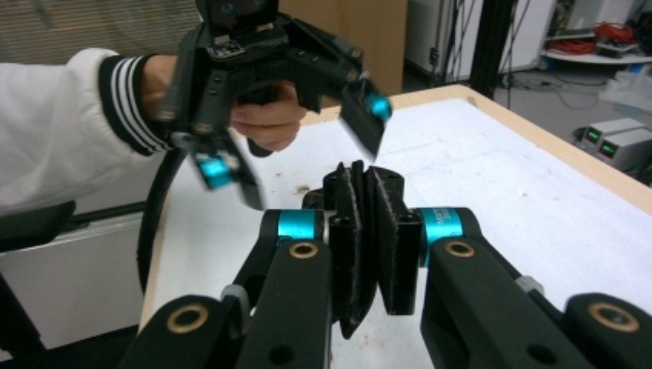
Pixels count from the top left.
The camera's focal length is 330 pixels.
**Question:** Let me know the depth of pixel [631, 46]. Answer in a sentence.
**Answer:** The camera is separated from pixel [631, 46] by 2.17 m.

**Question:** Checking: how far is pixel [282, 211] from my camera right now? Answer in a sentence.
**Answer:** Pixel [282, 211] is at a depth of 0.09 m.

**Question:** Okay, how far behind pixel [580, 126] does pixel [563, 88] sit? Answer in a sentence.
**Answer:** Taking pixel [580, 126] as the reference, pixel [563, 88] is farther away by 0.39 m.

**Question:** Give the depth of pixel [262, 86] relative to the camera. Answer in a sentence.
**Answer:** The distance from the camera to pixel [262, 86] is 0.22 m.

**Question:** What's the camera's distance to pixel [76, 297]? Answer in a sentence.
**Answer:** Pixel [76, 297] lies at roughly 1.24 m from the camera.

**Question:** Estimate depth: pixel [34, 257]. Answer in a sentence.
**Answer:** The estimated depth of pixel [34, 257] from the camera is 1.43 m.

